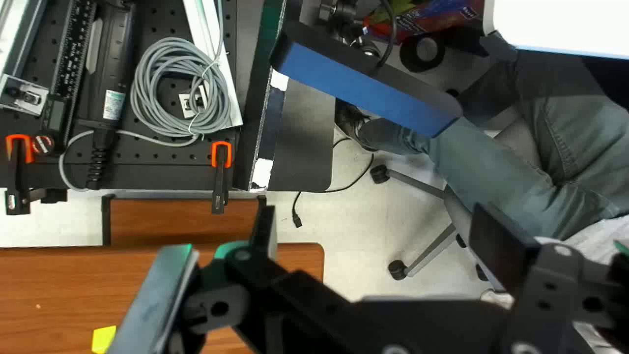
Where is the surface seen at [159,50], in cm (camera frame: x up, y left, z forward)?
(17.1, 20.8, 48.1)

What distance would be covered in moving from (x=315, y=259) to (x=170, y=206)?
728 millimetres

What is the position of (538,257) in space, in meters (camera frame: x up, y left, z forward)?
(-0.025, -0.070, 0.114)

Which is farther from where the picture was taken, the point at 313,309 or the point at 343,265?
the point at 343,265

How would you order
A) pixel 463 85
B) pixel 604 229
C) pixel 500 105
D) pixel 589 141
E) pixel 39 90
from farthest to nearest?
1. pixel 463 85
2. pixel 500 105
3. pixel 589 141
4. pixel 604 229
5. pixel 39 90

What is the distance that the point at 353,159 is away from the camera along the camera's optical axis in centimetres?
126.3

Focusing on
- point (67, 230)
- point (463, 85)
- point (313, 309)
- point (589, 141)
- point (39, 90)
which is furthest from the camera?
point (463, 85)

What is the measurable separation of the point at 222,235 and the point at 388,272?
2.019 ft

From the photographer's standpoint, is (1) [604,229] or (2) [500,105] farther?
(2) [500,105]

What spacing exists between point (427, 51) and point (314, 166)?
81.7cm

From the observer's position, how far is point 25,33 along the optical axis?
45.5cm

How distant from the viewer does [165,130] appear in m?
0.500

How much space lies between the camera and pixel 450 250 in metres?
1.373

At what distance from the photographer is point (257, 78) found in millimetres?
521

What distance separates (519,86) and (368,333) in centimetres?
87.6

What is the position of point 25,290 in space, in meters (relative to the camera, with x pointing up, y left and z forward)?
(-0.156, 0.403, 0.502)

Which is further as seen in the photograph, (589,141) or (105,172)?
(589,141)

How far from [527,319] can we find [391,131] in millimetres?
839

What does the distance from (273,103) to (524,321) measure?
1.509ft

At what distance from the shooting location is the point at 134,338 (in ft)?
0.264

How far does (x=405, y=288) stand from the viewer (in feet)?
4.462

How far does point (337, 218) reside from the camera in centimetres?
127.2

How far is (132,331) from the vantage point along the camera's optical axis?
0.269ft
